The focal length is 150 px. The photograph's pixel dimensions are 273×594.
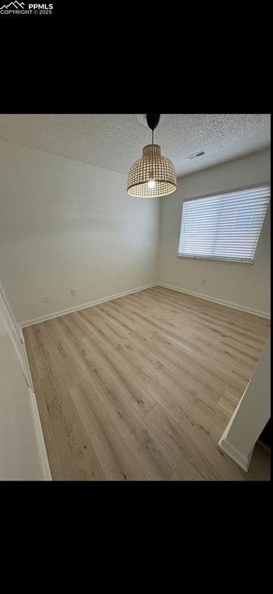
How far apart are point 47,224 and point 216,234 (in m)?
2.56

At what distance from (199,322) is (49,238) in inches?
92.0

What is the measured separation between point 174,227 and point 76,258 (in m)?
2.01

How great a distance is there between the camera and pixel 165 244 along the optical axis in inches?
130

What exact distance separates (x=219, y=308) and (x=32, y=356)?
8.70 feet

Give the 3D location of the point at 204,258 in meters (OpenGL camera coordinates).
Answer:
(1.22, 0.69, -2.75)

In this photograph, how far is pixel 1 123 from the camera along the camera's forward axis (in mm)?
1349

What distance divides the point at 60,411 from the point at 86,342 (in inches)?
28.7

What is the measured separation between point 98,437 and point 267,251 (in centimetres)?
284

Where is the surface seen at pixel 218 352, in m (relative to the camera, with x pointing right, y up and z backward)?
(0.85, -0.58, -1.59)

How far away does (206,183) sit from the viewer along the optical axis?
8.13ft

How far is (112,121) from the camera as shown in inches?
53.6

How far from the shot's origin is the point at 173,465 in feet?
2.64

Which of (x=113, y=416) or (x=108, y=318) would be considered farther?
(x=108, y=318)

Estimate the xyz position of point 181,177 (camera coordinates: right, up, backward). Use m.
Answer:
(0.80, 2.15, -2.75)

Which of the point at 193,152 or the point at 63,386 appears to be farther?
the point at 193,152

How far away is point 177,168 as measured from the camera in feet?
7.93

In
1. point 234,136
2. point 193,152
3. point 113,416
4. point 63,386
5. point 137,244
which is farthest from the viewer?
point 137,244

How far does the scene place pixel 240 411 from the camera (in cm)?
74

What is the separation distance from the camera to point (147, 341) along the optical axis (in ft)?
5.75

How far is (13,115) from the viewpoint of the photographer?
4.19ft

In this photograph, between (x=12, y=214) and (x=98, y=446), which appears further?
(x=12, y=214)

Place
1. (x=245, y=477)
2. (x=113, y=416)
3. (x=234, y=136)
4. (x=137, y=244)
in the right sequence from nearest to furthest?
(x=245, y=477) < (x=113, y=416) < (x=234, y=136) < (x=137, y=244)
